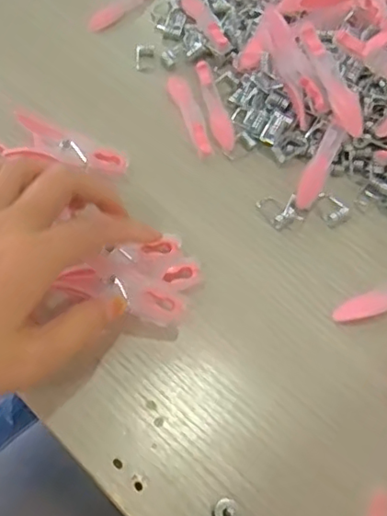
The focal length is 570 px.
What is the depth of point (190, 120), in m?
0.40
